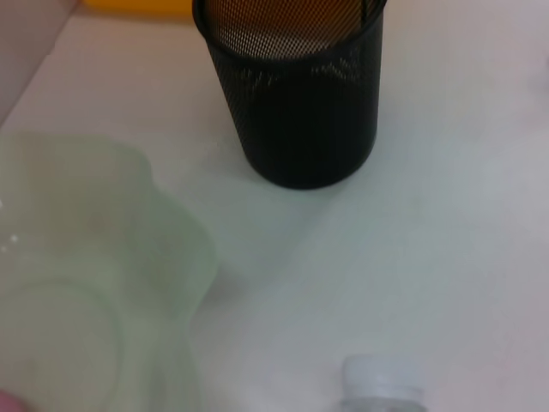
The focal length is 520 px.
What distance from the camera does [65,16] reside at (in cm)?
39.0

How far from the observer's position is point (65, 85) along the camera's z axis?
362 millimetres

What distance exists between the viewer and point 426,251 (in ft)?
0.87

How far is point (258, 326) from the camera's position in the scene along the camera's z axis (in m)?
0.26

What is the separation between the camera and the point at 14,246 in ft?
0.99

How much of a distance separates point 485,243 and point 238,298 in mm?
128

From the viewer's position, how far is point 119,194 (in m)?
0.28

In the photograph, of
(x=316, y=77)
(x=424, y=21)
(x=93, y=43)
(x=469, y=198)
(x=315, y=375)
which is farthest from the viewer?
(x=93, y=43)

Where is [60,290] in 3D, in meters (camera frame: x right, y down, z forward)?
(-0.114, 0.045, 0.288)

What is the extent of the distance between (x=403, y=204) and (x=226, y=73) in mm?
120

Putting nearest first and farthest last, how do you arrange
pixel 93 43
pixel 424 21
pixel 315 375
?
pixel 315 375, pixel 424 21, pixel 93 43

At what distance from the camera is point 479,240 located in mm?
265

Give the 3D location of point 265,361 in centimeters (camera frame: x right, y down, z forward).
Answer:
(-0.2, 7.5, 25.4)

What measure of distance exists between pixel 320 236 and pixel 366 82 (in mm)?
85

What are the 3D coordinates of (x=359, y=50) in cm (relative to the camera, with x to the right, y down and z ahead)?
(3.7, -6.4, 21.3)

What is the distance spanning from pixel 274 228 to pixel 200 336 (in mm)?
69

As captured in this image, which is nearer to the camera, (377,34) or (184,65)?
(377,34)

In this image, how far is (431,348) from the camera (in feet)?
0.80

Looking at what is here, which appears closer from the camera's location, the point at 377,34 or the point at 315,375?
the point at 377,34

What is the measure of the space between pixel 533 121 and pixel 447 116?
0.04m

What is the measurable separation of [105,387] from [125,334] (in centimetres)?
2.7

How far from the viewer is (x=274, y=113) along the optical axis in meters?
0.24

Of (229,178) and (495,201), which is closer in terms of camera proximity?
(495,201)
